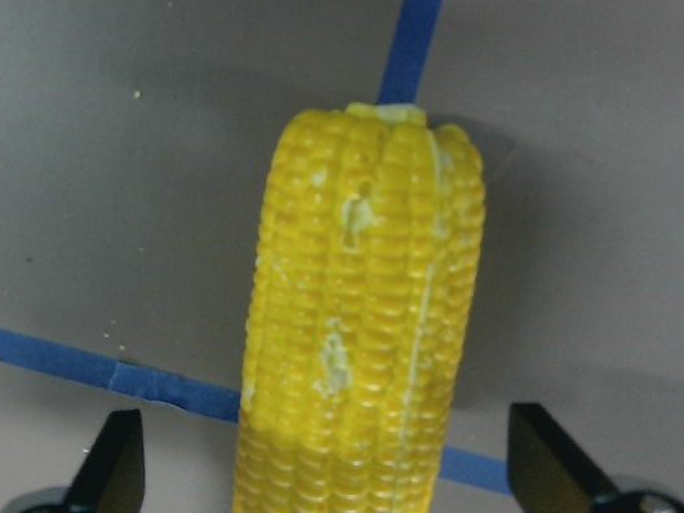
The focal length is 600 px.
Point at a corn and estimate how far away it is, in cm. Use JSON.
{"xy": [369, 319], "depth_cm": 12.1}
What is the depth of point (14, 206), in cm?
17.0
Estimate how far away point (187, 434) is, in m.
0.17
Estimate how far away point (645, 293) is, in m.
0.16
